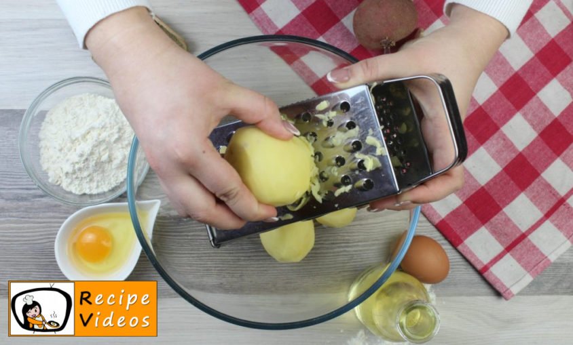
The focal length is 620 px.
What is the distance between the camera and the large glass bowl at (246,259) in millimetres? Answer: 529 millimetres
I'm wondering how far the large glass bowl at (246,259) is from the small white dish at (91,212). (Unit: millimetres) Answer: 155 millimetres
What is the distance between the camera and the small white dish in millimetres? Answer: 570 millimetres
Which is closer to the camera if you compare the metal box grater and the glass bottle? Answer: the metal box grater
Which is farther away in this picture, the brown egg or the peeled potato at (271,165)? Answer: the brown egg
